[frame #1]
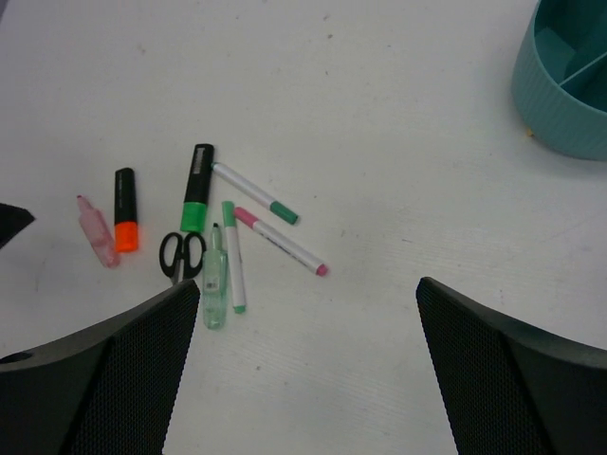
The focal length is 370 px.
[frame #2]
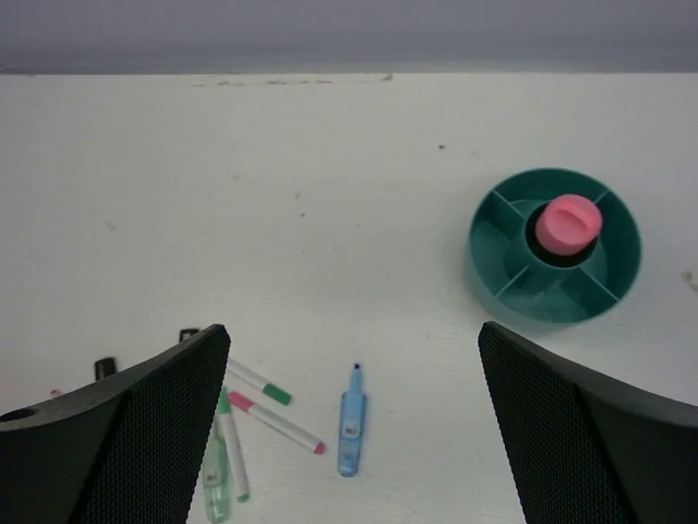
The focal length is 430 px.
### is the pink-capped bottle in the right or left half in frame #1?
left

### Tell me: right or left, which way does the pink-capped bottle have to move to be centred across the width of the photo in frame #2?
left

